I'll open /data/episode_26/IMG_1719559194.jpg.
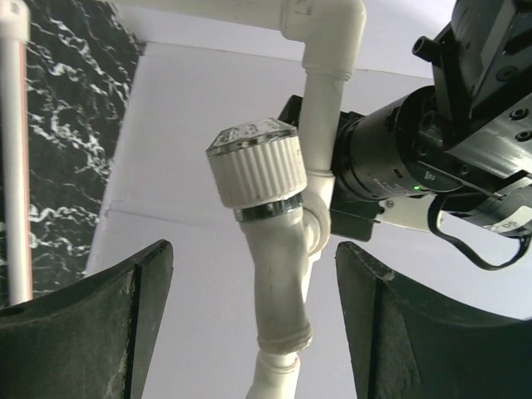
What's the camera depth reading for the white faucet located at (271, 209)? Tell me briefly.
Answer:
Estimated at 13.7 cm.
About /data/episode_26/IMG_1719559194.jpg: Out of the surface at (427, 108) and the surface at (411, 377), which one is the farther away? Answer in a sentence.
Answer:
It's the surface at (427, 108).
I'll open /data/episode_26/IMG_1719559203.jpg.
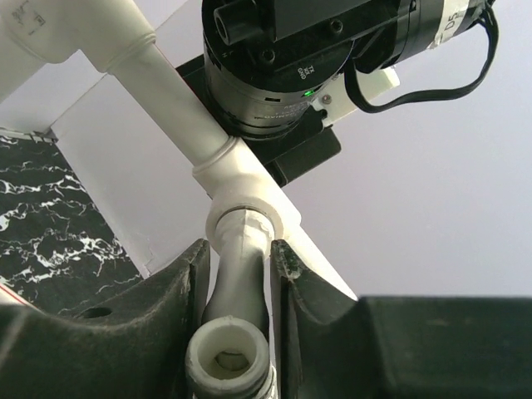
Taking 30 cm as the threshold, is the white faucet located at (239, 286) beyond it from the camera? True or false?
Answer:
false
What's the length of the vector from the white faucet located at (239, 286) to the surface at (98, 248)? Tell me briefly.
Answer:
63.5 cm or so.
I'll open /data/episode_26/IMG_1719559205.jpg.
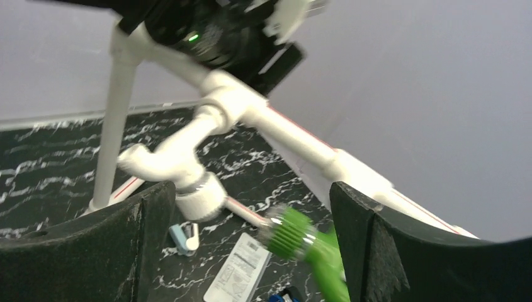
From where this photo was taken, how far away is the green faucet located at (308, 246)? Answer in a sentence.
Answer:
It's 20.6 cm away.
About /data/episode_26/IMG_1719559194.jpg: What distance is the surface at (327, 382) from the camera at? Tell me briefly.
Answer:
Estimated at 69.7 cm.
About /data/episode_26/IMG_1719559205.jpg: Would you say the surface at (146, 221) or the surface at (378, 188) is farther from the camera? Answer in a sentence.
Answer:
The surface at (378, 188) is farther.
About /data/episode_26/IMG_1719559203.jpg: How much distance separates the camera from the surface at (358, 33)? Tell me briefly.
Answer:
Roughly 13.3 cm.
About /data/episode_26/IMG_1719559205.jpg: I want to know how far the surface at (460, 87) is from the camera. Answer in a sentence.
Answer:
Its depth is about 56.8 cm.
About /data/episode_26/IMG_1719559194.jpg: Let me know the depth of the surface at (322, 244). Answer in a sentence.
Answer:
The depth is 21.2 cm.
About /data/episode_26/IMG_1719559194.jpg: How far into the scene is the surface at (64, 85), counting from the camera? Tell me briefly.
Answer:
Around 56.0 cm.
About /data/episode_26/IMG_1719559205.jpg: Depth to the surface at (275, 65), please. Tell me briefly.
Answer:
Depth: 30.5 cm.
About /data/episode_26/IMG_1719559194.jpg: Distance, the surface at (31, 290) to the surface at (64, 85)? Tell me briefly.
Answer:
Estimated: 31.1 cm.
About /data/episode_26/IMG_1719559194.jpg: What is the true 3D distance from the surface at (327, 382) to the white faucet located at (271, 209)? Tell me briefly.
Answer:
About 67.4 cm.
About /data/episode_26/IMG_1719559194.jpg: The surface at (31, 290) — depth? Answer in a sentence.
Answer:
The camera is 51.3 cm from the surface at (31, 290).
